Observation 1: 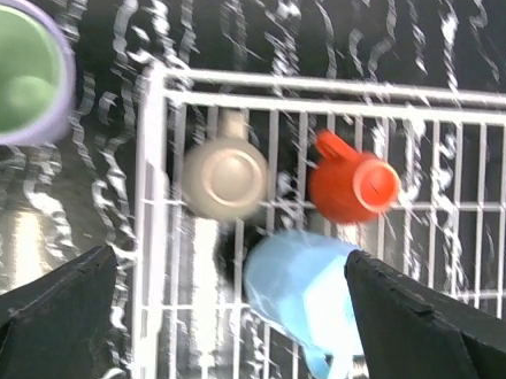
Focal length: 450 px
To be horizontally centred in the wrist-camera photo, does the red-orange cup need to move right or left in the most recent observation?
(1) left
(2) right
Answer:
(1) left
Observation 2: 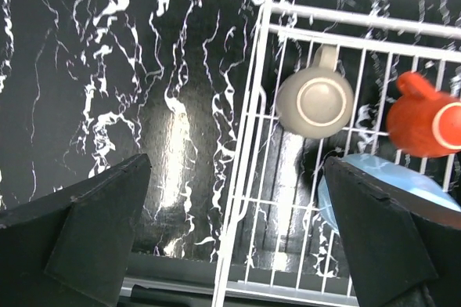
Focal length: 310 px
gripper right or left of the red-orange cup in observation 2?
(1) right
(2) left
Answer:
(2) left
